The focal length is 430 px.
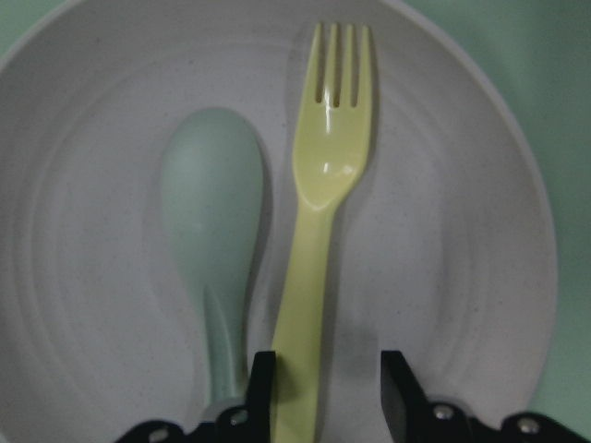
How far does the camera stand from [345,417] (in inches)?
6.38

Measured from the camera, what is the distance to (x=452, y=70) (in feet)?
0.396

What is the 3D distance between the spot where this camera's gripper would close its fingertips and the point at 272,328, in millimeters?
29

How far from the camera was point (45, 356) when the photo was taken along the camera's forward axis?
0.160m

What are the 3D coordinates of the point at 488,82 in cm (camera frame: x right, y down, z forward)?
(5.2, -3.8, 11.7)

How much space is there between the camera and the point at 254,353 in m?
0.160

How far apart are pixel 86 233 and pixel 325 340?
0.315 feet

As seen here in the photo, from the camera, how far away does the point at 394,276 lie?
15.1cm

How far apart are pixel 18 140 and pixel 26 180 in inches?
0.56

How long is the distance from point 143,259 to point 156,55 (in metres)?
0.072

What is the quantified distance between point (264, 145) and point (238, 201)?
0.022 m

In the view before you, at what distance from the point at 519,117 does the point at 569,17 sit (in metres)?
0.035

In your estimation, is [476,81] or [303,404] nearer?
[476,81]

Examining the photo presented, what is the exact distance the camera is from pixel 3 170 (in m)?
0.144

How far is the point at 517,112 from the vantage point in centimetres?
14.4

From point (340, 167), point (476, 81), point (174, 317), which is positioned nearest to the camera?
point (476, 81)

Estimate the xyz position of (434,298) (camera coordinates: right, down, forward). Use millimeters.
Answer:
(48, 27, 151)

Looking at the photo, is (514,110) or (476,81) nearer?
(476,81)

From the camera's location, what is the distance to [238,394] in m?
0.159

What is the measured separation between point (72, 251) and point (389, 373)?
0.121 metres

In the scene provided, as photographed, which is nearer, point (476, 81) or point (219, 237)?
point (476, 81)

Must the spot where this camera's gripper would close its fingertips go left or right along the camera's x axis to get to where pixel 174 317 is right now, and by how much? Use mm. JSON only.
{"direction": "left", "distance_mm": 58}

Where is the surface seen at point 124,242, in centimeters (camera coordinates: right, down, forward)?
(-6.3, 0.7, 15.7)

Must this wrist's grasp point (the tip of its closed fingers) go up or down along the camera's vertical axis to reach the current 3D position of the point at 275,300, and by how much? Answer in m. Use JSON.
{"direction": "up", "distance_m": 0.030}

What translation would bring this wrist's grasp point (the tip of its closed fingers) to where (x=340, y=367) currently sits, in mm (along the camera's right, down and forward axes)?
(4, -4, -1)

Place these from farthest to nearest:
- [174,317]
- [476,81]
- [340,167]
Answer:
[174,317], [340,167], [476,81]

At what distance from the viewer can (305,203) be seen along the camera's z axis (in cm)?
14.3
